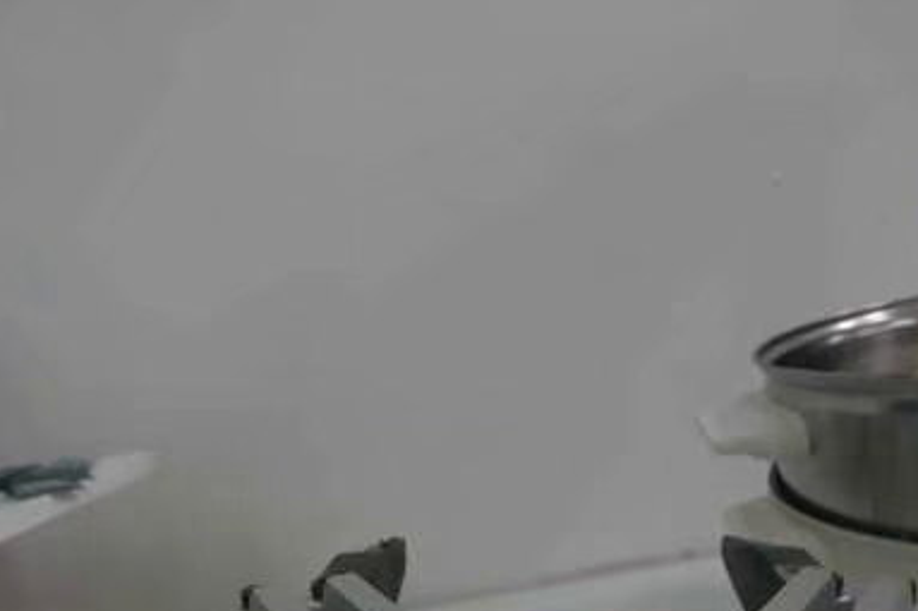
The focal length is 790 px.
Hey, how wide's the handle seen at column 749, row 427, in cm?
Answer: 5.0 cm
